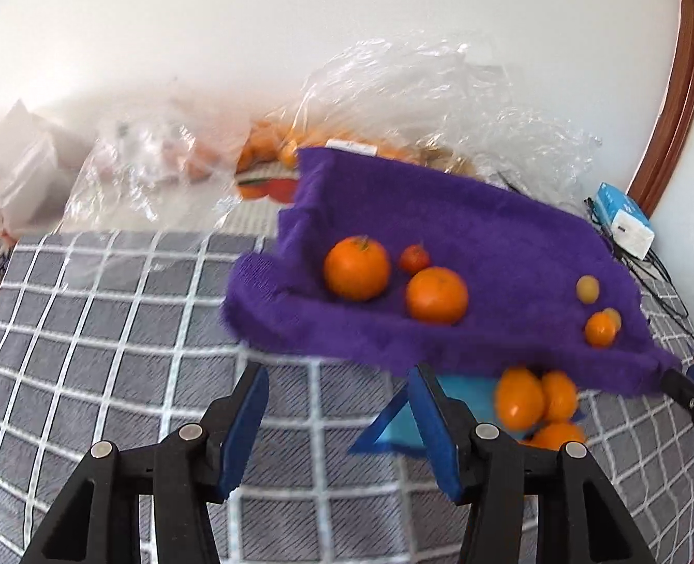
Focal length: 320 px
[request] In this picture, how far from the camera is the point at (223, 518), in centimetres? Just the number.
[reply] 11.0
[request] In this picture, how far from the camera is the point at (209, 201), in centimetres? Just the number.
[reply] 23.1
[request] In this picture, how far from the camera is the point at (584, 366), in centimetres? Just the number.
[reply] 17.3
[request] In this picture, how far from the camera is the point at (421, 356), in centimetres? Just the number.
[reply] 17.3
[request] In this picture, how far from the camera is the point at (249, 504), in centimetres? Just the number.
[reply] 11.8
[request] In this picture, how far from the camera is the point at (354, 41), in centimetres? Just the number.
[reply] 32.0
